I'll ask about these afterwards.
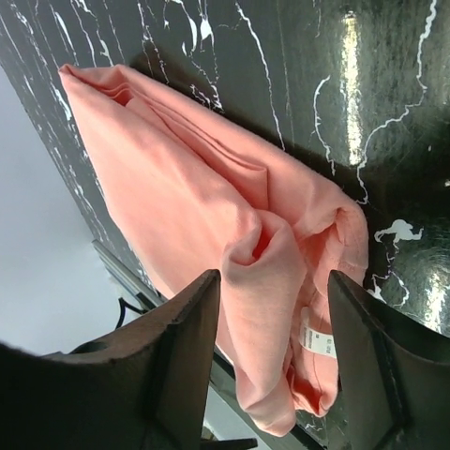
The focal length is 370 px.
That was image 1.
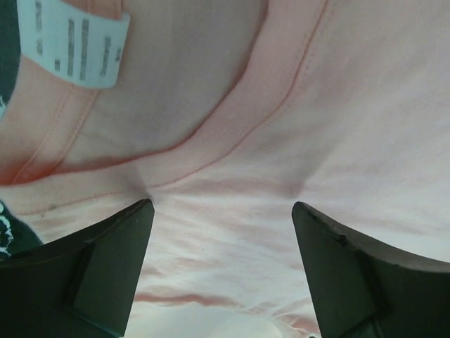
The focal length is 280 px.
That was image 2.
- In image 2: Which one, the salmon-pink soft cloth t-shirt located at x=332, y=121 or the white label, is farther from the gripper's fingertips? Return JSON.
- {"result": "white label"}
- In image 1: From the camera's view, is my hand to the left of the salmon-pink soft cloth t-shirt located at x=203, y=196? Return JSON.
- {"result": false}
